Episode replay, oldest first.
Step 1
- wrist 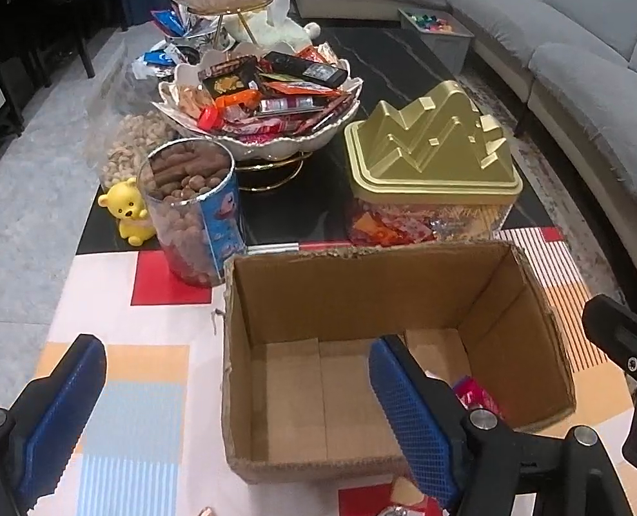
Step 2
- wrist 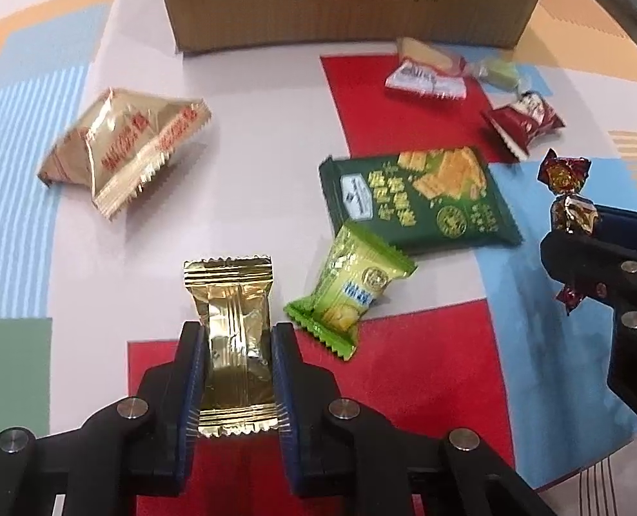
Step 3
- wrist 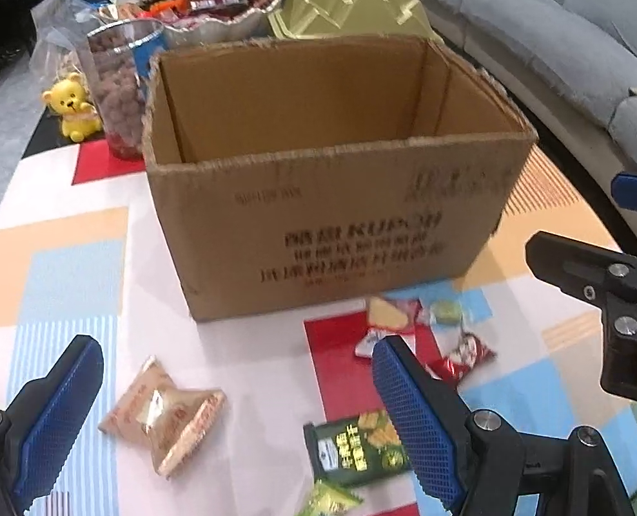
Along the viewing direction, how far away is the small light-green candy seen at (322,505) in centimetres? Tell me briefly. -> Around 20.5 centimeters.
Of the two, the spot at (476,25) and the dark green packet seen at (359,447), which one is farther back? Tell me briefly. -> The spot at (476,25), by depth.
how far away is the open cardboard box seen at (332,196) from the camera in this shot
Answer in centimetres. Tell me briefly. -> 20.9 centimeters.
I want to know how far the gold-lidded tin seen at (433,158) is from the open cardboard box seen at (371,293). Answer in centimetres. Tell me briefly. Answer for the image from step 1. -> I get 16.4 centimeters.
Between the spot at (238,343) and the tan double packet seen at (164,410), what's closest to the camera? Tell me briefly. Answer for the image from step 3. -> It's the tan double packet seen at (164,410).
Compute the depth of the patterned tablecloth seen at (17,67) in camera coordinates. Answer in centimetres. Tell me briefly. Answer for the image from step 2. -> The depth is 20.3 centimeters.
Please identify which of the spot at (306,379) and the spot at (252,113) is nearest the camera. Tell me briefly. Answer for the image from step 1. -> The spot at (306,379), I think.
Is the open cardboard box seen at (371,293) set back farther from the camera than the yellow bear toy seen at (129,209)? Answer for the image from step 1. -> No
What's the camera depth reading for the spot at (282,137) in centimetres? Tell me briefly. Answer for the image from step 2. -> Depth: 18.6 centimeters.
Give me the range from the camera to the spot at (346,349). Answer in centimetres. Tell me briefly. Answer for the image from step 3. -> Depth: 28.8 centimeters.
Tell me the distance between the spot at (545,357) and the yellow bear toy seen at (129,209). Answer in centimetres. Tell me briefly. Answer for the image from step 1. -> It comes to 45.1 centimeters.
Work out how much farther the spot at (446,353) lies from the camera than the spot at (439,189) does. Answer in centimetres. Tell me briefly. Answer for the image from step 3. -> Close to 6.5 centimeters.
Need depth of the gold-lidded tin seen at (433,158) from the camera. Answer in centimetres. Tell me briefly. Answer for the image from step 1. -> Approximately 39.3 centimeters.
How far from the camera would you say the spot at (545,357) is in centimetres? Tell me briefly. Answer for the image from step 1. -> 26.0 centimeters from the camera.
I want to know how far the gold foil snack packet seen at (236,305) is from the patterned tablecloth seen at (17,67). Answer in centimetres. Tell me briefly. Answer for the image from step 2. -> Just about 25.8 centimeters.
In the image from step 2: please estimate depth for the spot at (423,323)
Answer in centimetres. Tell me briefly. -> Approximately 15.6 centimeters.
